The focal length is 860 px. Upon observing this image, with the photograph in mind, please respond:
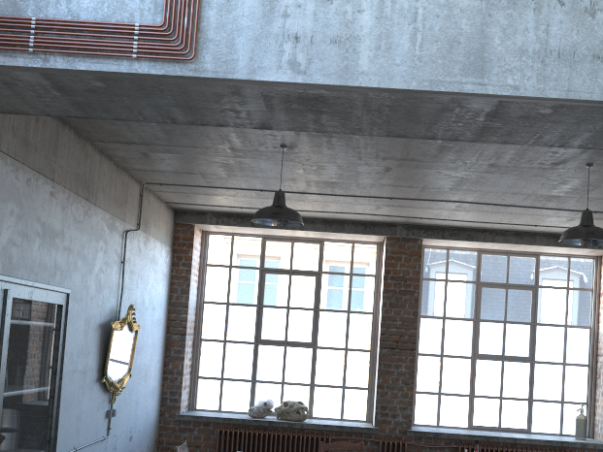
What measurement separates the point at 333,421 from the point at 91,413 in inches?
192

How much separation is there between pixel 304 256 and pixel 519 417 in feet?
13.9

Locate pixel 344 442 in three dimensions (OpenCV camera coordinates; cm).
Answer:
(46, 232, 906)

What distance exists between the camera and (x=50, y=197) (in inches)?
305

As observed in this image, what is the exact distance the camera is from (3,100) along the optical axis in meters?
5.63

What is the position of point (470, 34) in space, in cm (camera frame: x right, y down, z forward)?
(93, -105, 477)

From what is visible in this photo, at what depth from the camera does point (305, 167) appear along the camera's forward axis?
9.33 m

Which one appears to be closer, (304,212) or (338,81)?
(338,81)

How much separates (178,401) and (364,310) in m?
3.24

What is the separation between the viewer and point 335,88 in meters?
4.84

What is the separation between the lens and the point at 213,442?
12.7 m

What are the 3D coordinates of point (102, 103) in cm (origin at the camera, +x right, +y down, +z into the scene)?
(-125, -77, 552)

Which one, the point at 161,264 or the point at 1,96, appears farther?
the point at 161,264

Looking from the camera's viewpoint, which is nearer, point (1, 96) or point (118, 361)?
point (1, 96)

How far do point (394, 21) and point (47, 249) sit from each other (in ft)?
13.9

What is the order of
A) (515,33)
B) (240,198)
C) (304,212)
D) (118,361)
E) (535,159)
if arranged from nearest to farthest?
(515,33) < (535,159) < (118,361) < (240,198) < (304,212)

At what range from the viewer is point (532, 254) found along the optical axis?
44.7 feet

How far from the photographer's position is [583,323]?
13461 mm

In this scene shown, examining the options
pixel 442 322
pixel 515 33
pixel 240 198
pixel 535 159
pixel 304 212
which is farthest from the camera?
pixel 442 322

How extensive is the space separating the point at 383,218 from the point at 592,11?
7.87m

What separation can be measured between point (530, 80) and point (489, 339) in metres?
9.32

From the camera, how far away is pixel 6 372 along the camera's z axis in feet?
17.9

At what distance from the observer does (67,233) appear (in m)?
8.25
